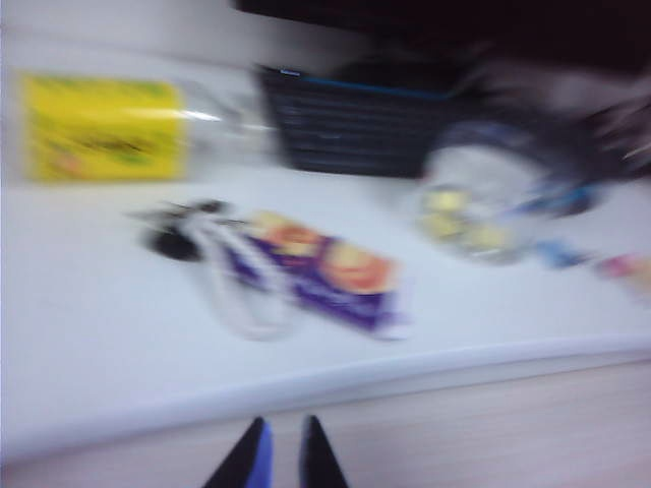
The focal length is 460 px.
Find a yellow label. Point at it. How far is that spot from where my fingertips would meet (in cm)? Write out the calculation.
Where the fingertips would meet: at (288, 430), depth ≈ 9.5 cm
Yellow label: at (94, 127), depth ≈ 26.5 cm
Forward = object depth − fingertip depth = 26.5 − 9.5 = 17.0 cm
Right of the fingertips ≈ -12.8 cm
Down from the fingertips ≈ -10.5 cm
Distance = √(forward² + right² + down²) = √(17.0² + (-12.8)² + (-10.5)²) = 23.7 cm
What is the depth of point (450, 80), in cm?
62.4
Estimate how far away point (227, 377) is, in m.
0.203
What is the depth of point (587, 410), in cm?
32.9
